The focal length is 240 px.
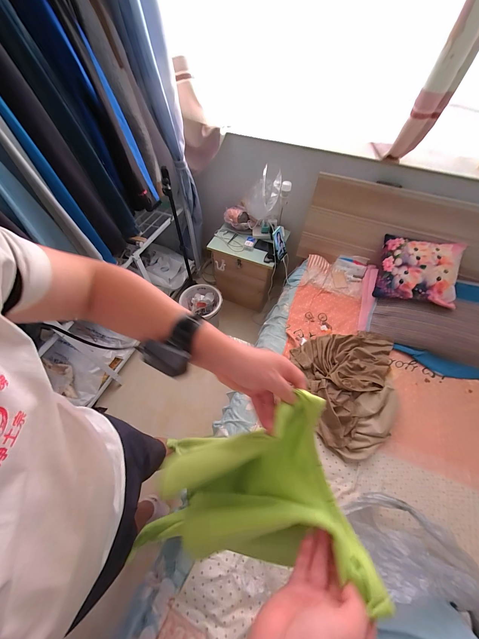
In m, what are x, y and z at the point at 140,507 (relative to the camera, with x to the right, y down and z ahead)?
(-0.423, 0.803, 1.019)

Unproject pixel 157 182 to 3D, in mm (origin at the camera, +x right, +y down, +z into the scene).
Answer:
(-407, -677, 1178)

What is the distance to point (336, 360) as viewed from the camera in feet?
3.348

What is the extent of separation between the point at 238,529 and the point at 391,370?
97.5 cm

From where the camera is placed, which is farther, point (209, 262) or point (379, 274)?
point (209, 262)

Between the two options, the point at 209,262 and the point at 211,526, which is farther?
the point at 209,262

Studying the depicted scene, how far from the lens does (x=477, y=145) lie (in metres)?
0.951

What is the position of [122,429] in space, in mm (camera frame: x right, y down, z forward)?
(-319, 297, 647)

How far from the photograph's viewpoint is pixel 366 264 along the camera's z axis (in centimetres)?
130.4

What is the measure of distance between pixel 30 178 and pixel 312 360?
111.0 centimetres

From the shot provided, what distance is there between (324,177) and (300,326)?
2.475 feet

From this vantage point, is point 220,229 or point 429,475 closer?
point 429,475

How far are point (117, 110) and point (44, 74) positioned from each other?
0.661ft

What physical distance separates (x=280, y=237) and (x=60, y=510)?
1.246 meters

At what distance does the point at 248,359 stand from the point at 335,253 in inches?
51.69

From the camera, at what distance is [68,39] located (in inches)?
23.09

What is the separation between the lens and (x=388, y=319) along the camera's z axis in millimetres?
1117

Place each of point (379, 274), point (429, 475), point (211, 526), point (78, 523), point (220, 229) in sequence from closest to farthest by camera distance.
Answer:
point (78, 523), point (211, 526), point (429, 475), point (379, 274), point (220, 229)

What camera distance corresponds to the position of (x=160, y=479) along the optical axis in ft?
3.819

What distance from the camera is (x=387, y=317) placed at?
112.0 centimetres

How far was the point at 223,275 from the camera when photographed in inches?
61.94

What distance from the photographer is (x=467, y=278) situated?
1.163 meters

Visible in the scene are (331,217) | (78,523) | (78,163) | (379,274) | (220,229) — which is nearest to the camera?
(78,523)
